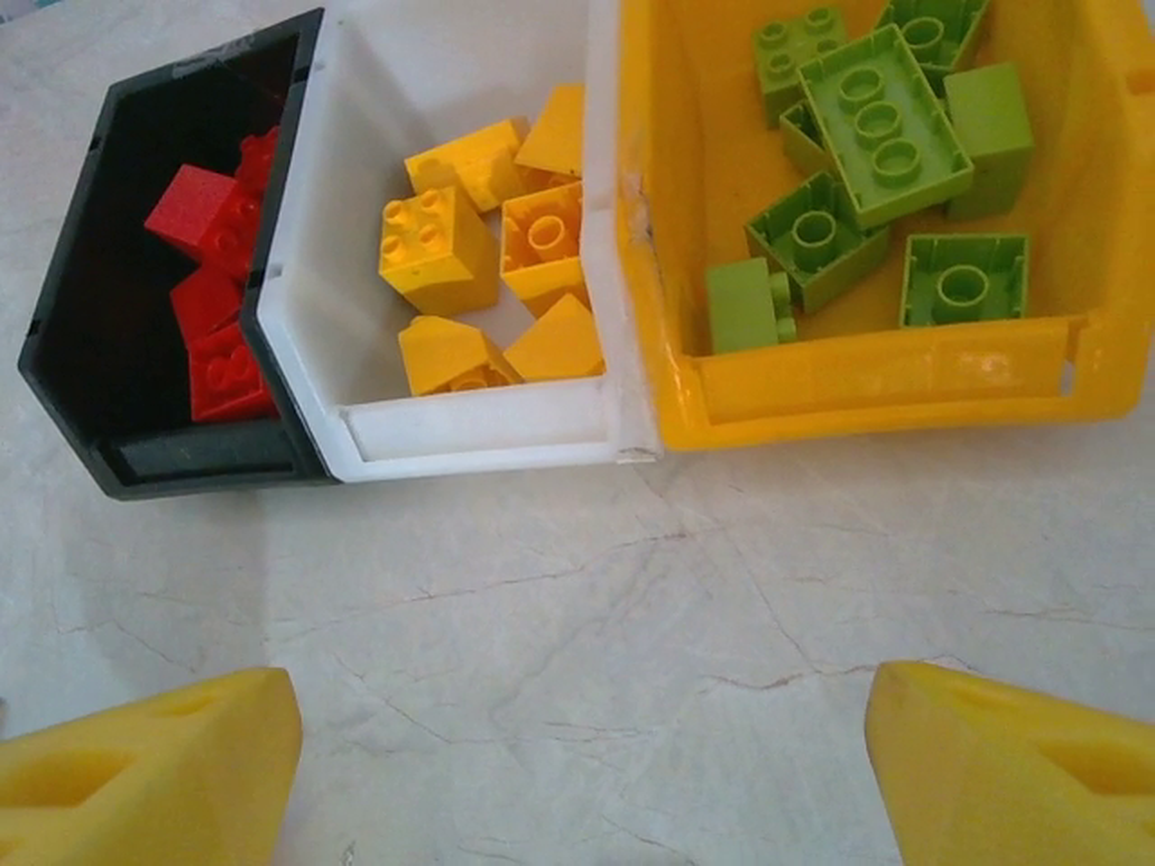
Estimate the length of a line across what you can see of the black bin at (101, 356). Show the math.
Physical size: about 18.2 cm
Opposite edges: (169, 65), (174, 493)
Size in pixels = sqrt((174 - 169)^2 + (493 - 65)^2) = 428 px
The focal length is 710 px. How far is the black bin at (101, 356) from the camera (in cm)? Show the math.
Distance = focal length * physical size / size in pixels = 710 * 18.2 / 428 = 30.2 cm
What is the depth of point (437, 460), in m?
0.23
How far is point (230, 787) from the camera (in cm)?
7.7
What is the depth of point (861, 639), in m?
0.20
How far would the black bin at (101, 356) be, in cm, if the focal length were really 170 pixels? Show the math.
Distance = focal length * physical size / size in pixels = 170 * 18.2 / 428 = 7.2 cm
